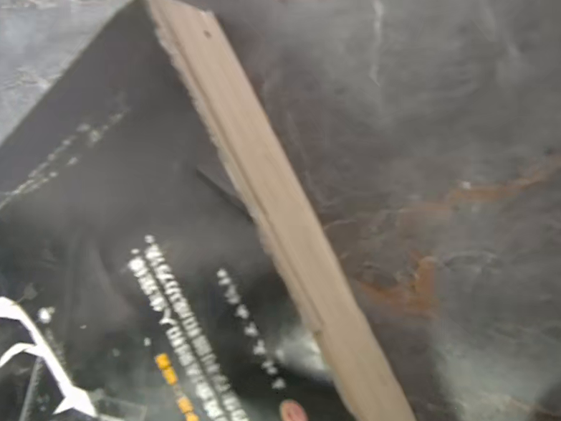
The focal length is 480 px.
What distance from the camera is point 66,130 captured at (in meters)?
0.118

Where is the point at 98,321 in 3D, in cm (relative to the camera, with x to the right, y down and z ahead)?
(-4.5, 2.5, 12.6)

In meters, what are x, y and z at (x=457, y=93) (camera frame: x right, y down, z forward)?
(0.036, -0.022, 0.093)

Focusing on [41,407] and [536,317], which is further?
[41,407]

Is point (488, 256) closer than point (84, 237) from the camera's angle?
Yes

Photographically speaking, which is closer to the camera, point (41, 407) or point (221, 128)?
point (221, 128)

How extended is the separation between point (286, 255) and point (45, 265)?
0.233ft

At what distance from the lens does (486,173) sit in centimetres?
9.3

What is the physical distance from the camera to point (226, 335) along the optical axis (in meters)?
0.106

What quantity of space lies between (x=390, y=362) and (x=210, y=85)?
0.070 m

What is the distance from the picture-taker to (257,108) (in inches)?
4.53

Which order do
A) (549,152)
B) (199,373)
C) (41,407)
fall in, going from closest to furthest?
(549,152) → (199,373) → (41,407)

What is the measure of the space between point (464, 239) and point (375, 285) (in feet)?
0.074

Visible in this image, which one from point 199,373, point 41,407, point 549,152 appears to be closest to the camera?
point 549,152

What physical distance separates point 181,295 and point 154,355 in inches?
0.73

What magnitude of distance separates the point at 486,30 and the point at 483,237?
3.8cm

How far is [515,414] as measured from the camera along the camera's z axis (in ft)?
0.317

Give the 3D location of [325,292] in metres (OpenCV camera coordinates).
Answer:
(0.010, 0.016, 0.103)

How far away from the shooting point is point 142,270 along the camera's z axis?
0.376ft

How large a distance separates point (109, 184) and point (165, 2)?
0.040 metres

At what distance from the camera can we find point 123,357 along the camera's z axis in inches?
4.89

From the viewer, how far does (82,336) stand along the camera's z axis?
130mm

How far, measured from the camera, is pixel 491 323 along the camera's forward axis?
96mm
